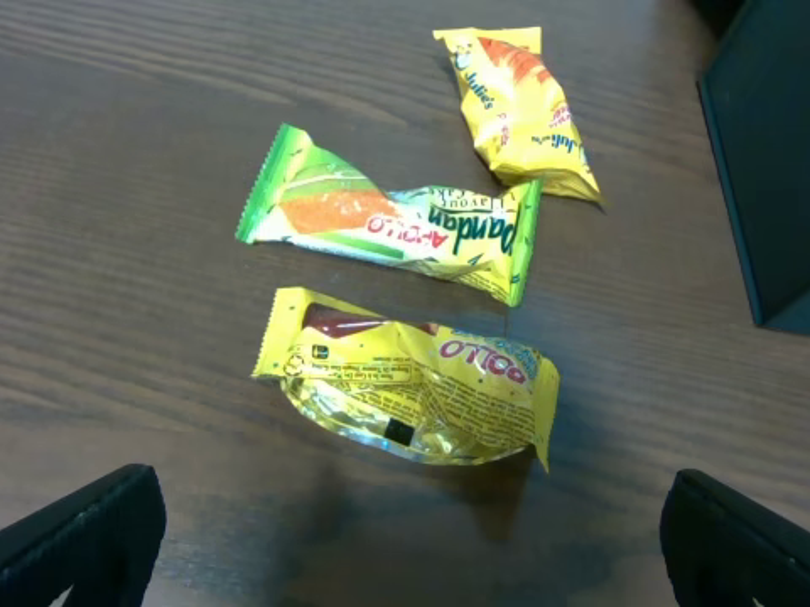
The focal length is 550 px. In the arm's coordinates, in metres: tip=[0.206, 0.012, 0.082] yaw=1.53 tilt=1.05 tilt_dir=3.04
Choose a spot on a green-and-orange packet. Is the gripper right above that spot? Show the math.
Green-and-orange packet: at (448, 233)
Spot straight below the gripper: (375, 574)
Gap right in the picture ≈ 0.024 m
Gap up in the picture ≈ 0.123 m
Picture right, in the arm's axes = (cos(yaw), sin(yaw)) = (cos(1.53), sin(1.53)) = (0.041, 0.999)
Picture up, in the arm's axes = (-sin(yaw), cos(yaw)) = (-0.999, 0.041)
Move = gap right × picture right + gap up × picture up = 0.024 × (0.041, 0.999) + 0.123 × (-0.999, 0.041) = (-0.122, 0.029) m
Target = tip + move = (0.206, 0.012) + (-0.122, 0.029) = (0.084, 0.041) m
Length of the move = √((-0.122)² + 0.029²) = 0.125 m
Lined up (within 0.02 m)? 0.125 ≥ 0.02, so no
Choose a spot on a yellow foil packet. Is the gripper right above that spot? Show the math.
Yellow foil packet: at (436, 393)
Spot straight below the gripper: (375, 574)
Gap right in the picture ≈ 0.017 m
Gap up in the picture ≈ 0.053 m
Picture right, in the arm's axes = (cos(yaw), sin(yaw)) = (cos(1.53), sin(1.53)) = (0.041, 0.999)
Picture up, in the arm's axes = (-sin(yaw), cos(yaw)) = (-0.999, 0.041)
Move = gap right × picture right + gap up × picture up = 0.017 × (0.041, 0.999) + 0.053 × (-0.999, 0.041) = (-0.052, 0.019) m
Target = tip + move = (0.206, 0.012) + (-0.052, 0.019) = (0.154, 0.031) m
Length of the move = √((-0.052)² + 0.019²) = 0.055 m
Lined up (within 0.02 m)? 0.055 ≥ 0.02, so no
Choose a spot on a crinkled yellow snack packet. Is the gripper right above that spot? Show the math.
Crinkled yellow snack packet: at (527, 140)
Spot straight below the gripper: (375, 574)
Gap right in the picture ≈ 0.063 m
Gap up in the picture ≈ 0.180 m
Picture right, in the arm's axes = (cos(yaw), sin(yaw)) = (cos(1.53), sin(1.53)) = (0.041, 0.999)
Picture up, in the arm's axes = (-sin(yaw), cos(yaw)) = (-0.999, 0.041)
Move = gap right × picture right + gap up × picture up = 0.063 × (0.041, 0.999) + 0.180 × (-0.999, 0.041) = (-0.177, 0.070) m
Target = tip + move = (0.206, 0.012) + (-0.177, 0.070) = (0.029, 0.082) m
Length of the move = √((-0.177)² + 0.070²) = 0.190 m
Lined up (within 0.02 m)? 0.190 ≥ 0.02, so no
